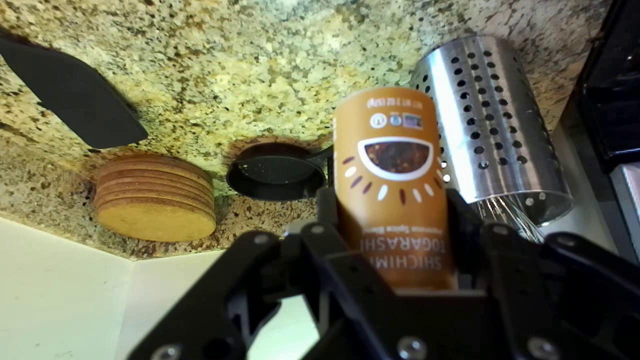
Operator: Is the camera more than 20 centimeters away from point <193, 175>? Return JSON.
Robot: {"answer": true}
Operator: Estimate the camera's range to point <606, 158>. In cm, please. Return JSON.
Robot: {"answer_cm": 41.6}
Operator: Work out how far point <109, 176> is from the camera's viewpoint. In cm, please. Return JSON.
Robot: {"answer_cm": 55.7}
Operator: How far is point <260, 34> from me, looking through this camera, in cm? Return JSON.
Robot: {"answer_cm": 37.7}
